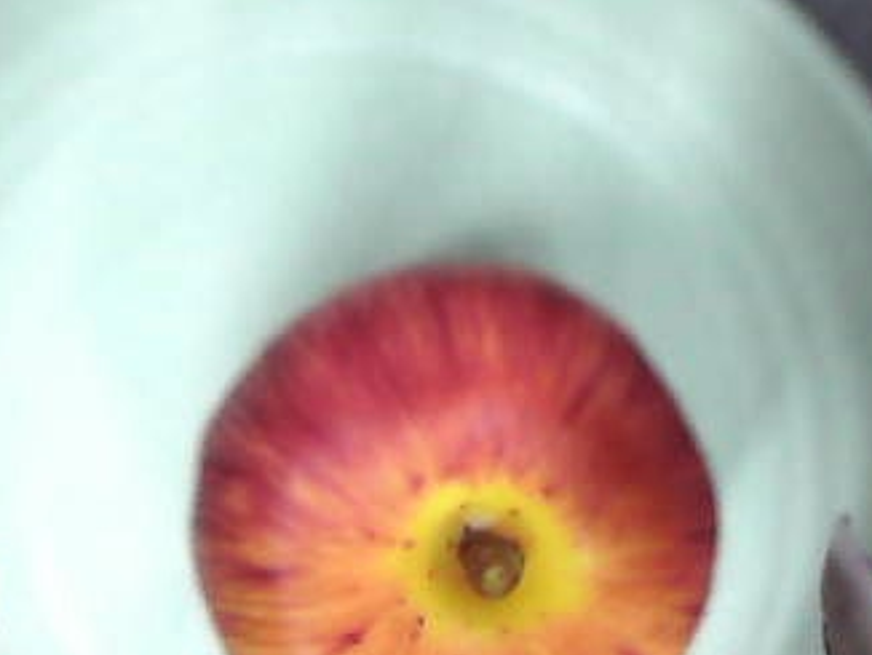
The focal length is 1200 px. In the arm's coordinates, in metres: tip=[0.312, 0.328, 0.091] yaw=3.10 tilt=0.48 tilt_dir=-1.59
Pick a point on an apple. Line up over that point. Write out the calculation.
Apple: pixel (461, 530)
Where the gripper would land: (416, 578)
Error right in the image ≈ 0.006 m
Error up in the image ≈ 0.005 m
Image right, in the arm's axes = (cos(yaw), sin(yaw)) = (cos(3.10), sin(3.10)) = (-0.999, 0.042)
Image up, in the arm's axes = (-sin(yaw), cos(yaw)) = (-0.042, -0.999)
Move = error right · image right + error up · image up = 0.006 · (-0.999, 0.042) + 0.005 · (-0.042, -0.999) = (-0.006, -0.005) m
Goal = tip + move = (0.312, 0.328) + (-0.006, -0.005) = (0.306, 0.323) m
Length of the move = √((-0.006)² + (-0.005)²) = 0.008 m
Already lined up (within 0.02 m)? 0.008 < 0.02, so yes
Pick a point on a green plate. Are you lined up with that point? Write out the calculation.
Green plate: pixel (76, 196)
Where the gripper would land: (416, 578)
Error right in the image ≈ -0.060 m
Error up in the image ≈ 0.061 m
Image right, in the arm's axes = (cos(yaw), sin(yaw)) = (cos(3.10), sin(3.10)) = (-0.999, 0.042)
Image up, in the arm's axes = (-sin(yaw), cos(yaw)) = (-0.042, -0.999)
Move = error right · image right + error up · image up = -0.060 · (-0.999, 0.042) + 0.061 · (-0.042, -0.999) = (0.057, -0.063) m
Goal = tip + move = (0.312, 0.328) + (0.057, -0.063) = (0.369, 0.265) m
Length of the move = √(0.057² + (-0.063)²) = 0.085 m
Lined up (within 0.02 m)? 0.085 ≥ 0.02, so no
